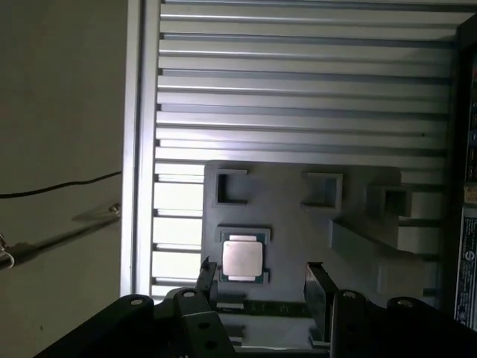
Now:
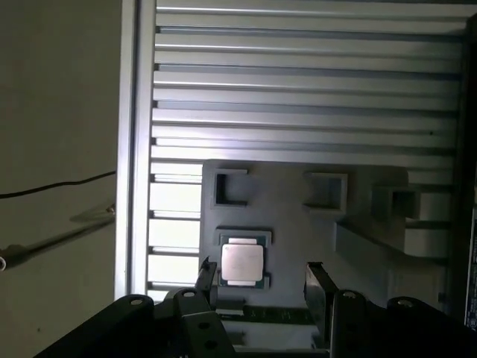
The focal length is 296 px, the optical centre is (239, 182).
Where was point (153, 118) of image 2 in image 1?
[157, 121]
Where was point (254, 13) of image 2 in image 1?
[254, 20]
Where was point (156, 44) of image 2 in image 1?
[160, 50]
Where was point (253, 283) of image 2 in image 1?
[253, 278]
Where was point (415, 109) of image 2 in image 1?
[408, 112]
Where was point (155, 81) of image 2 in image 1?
[159, 85]
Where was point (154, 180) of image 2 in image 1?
[158, 180]
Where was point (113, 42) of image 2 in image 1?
[115, 44]
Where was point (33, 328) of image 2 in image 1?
[36, 326]
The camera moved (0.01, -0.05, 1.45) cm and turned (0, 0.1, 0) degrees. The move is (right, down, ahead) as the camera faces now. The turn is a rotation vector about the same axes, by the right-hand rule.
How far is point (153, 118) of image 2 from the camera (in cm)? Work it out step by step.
Same point in image 1: (157, 121)
Lens distortion: small
Corrected for the turn = (157, 121) rotated by (0, -0.1, 0) degrees = (156, 121)
Shift in x = 156 - 153 = 3 px, too small to triangulate
Estimated depth ≈ 31.7 cm
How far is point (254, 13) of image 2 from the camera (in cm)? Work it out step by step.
Same point in image 1: (254, 20)
Lens distortion: small
Corrected for the turn = (254, 20) rotated by (0, -0.1, 0) degrees = (253, 20)
Shift in y = 20 - 13 = 7 px, too small to triangulate
Estimated depth ≈ 31.2 cm
